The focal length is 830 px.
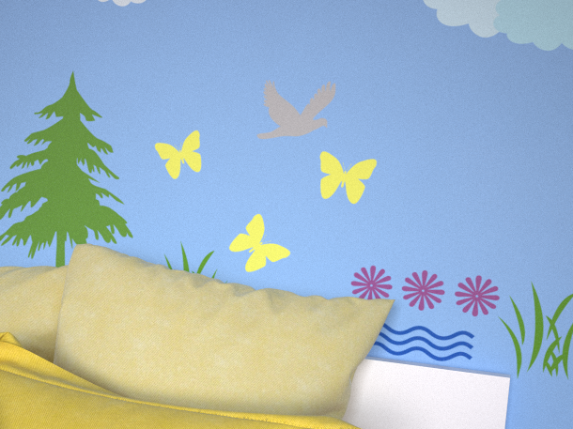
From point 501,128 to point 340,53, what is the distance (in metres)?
0.34

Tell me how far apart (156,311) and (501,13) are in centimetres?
83

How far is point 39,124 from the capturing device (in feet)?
5.94

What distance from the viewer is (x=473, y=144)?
1573 mm

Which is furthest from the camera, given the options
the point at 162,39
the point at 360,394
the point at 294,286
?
the point at 162,39

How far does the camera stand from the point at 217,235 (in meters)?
1.69

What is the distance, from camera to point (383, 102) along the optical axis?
63.9 inches

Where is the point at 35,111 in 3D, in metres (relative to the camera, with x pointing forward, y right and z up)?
(1.82, -0.55, 0.23)

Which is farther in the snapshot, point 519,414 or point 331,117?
point 331,117

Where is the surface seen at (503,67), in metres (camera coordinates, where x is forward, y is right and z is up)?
(1.57, 0.39, 0.26)

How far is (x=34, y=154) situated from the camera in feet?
5.94

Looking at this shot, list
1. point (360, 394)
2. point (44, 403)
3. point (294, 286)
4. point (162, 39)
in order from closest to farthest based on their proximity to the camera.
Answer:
point (44, 403) < point (360, 394) < point (294, 286) < point (162, 39)

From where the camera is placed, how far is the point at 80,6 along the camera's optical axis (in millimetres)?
1805

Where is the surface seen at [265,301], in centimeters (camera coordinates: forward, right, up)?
(140, -4, -15)

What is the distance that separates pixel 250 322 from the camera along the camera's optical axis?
1.36 m

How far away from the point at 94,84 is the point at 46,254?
0.38 metres

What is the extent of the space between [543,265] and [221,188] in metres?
0.63

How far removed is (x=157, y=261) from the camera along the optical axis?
1.72 m

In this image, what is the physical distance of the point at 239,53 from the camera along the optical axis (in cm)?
170

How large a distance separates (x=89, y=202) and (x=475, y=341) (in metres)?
0.84

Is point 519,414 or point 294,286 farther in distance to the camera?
point 294,286

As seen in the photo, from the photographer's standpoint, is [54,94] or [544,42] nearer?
[544,42]

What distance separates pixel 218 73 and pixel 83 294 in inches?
21.9
